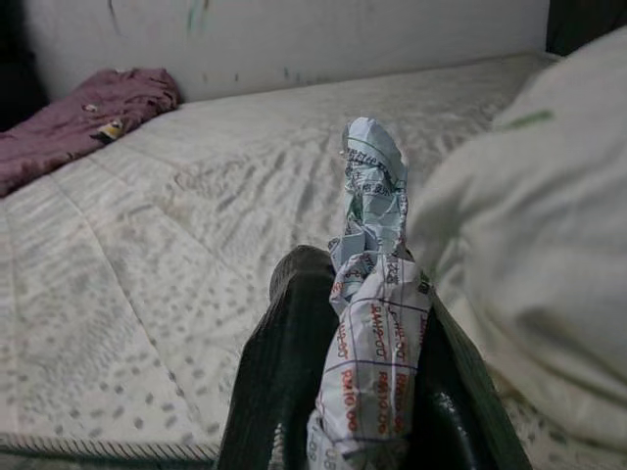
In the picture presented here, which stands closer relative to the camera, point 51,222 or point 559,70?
point 559,70

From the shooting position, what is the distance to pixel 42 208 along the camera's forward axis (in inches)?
26.84

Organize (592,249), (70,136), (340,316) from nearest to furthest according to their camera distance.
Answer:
(340,316), (592,249), (70,136)

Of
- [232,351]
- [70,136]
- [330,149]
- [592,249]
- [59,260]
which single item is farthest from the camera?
[70,136]

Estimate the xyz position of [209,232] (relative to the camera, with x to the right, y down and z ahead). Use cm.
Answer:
(-13.1, 0.1, 49.3)

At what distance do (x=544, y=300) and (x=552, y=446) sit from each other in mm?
74

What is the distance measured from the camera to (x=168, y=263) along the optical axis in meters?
0.439

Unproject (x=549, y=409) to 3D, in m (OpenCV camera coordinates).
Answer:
(0.122, 0.092, 0.206)

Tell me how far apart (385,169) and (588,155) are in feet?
0.615

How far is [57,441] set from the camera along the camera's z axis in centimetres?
25.9

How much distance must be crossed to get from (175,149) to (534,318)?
82.4 centimetres

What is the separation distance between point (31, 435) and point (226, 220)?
0.982 feet

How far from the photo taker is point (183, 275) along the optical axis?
412 millimetres

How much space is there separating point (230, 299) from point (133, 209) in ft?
1.083

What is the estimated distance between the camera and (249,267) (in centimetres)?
40.5

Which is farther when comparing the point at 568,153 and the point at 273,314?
the point at 568,153

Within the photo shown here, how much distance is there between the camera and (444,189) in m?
0.262

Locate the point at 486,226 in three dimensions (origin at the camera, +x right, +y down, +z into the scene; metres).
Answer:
(0.104, -0.003, 0.239)

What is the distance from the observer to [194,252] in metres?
0.452

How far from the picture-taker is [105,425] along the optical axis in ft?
0.862

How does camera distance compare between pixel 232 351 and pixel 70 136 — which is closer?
pixel 232 351

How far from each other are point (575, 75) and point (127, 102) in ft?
4.294

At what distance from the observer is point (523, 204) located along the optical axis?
223 mm
